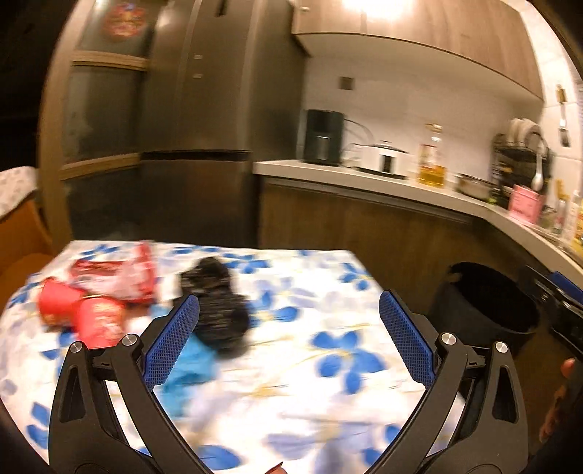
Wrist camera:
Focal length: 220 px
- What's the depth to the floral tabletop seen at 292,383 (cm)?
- Roughly 19.1 centimetres.
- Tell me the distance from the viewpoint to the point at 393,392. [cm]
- 18.0 centimetres.
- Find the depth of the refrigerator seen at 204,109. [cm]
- It's about 75.5 centimetres away.
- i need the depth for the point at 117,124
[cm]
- 85.4 centimetres, roughly.
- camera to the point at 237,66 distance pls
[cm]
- 65.4 centimetres, roughly.
